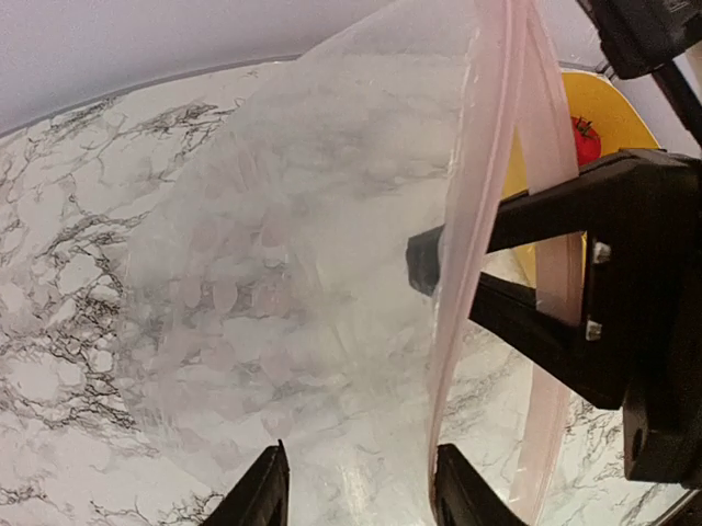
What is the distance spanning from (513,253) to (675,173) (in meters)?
0.330

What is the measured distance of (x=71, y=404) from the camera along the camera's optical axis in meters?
0.273

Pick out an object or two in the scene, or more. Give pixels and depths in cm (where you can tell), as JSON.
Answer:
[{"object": "bench", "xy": [66, 219], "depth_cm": 32.6}, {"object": "zipper", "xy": [483, 164]}, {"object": "basket", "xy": [607, 110], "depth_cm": 35.6}]

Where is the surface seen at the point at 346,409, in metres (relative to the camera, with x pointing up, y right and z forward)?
(-0.122, -0.010, 0.309)

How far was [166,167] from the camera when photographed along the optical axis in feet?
1.177

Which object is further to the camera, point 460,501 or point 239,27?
point 239,27

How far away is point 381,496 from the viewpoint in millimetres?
289

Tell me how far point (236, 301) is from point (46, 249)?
243 millimetres

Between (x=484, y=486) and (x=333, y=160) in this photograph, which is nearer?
(x=484, y=486)

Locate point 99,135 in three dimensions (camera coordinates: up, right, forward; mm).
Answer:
(167, -320, 361)

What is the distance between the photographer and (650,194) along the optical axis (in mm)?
66

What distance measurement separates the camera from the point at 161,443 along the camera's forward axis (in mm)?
279

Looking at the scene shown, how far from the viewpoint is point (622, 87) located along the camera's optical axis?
1.729 feet

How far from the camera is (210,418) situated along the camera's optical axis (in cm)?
29.3

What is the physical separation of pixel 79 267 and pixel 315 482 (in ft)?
1.044

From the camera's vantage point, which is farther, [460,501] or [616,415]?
[616,415]

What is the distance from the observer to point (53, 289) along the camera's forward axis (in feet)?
0.991

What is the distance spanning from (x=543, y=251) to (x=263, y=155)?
1.098 feet
